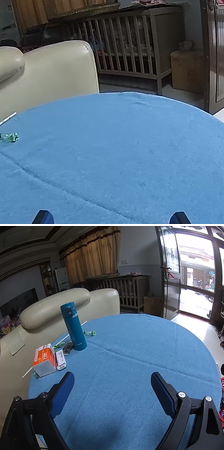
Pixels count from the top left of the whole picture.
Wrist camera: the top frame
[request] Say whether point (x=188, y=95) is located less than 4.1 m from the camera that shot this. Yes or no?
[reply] yes
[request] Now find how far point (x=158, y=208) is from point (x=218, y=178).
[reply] 0.128 m
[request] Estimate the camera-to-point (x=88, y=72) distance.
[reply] 1.072 m
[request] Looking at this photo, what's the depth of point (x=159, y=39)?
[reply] 2.024 m
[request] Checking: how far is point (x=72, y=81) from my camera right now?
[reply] 1.005 m
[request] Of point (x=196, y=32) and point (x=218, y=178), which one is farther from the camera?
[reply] point (x=196, y=32)
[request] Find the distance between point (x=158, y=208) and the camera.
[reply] 0.338 m
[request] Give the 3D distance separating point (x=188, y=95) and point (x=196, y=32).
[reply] 0.749 m
